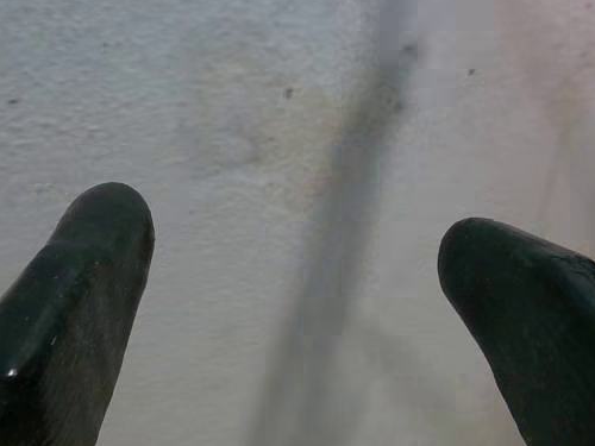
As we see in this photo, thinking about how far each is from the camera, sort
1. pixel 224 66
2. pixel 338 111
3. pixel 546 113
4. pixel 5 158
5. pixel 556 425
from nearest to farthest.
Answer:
pixel 556 425 < pixel 5 158 < pixel 224 66 < pixel 338 111 < pixel 546 113

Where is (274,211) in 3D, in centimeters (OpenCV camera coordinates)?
(-1.0, -0.5, 20.9)

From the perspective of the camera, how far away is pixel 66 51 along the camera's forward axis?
0.438 ft

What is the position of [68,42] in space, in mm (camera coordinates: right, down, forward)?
(-66, -52, 133)

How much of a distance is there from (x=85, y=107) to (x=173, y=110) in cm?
2.9

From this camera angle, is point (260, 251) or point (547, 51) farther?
point (547, 51)

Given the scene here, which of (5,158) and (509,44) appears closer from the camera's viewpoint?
(5,158)

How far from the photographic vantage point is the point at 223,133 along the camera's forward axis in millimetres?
177

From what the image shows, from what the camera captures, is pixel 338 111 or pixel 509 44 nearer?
pixel 338 111

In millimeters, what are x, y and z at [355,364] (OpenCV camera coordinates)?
(35, 86, 301)

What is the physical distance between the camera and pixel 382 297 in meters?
0.285

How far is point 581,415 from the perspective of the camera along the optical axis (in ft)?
0.225

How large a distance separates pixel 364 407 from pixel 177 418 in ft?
0.475

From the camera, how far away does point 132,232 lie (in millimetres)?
85

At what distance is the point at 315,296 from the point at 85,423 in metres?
0.186

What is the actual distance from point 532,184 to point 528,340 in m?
0.278

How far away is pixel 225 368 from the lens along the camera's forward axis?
23.6 cm

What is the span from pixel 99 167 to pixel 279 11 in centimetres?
8.2

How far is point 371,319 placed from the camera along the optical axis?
28.9 cm

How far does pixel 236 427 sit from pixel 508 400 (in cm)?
20.5

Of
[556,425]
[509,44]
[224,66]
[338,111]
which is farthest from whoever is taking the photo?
[509,44]

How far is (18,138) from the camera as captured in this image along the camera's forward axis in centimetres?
13.7

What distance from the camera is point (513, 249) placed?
83 millimetres
